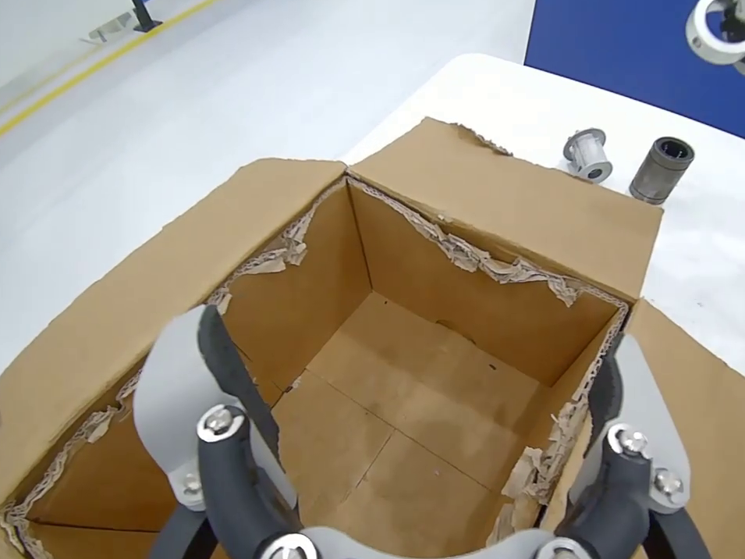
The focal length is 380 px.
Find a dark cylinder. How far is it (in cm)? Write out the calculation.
Position in the image: (672, 155)
Edges: (644, 159), (677, 181)
Apparent span = sqrt((677 - 644)^2 + (181 - 159)^2) = 40 px
Physical span ≈ 4.9 cm
Depth = focal length * physical span / apparent span = 380 * 4.9 / 40 = 46.6 cm
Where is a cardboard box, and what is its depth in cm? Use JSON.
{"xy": [425, 307], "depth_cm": 38.1}
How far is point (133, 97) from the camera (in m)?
1.820
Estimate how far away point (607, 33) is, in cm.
80.0
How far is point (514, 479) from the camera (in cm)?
19.8
